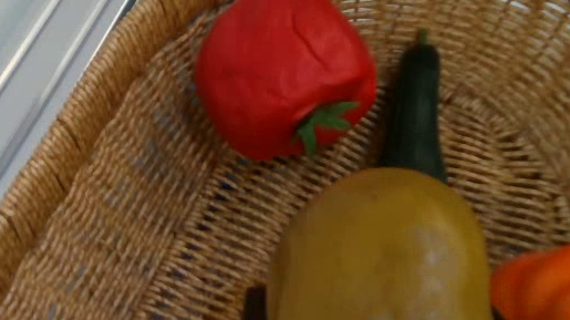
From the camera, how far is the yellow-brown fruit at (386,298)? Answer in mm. 136mm, roughly.
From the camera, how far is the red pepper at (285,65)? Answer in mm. 269mm, roughly.
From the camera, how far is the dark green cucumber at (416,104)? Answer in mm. 306mm, roughly.
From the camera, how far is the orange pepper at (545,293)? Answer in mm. 219mm, roughly.
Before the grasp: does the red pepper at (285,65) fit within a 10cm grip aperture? yes
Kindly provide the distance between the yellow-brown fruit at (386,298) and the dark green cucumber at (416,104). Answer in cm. They're about 18.8cm apart.
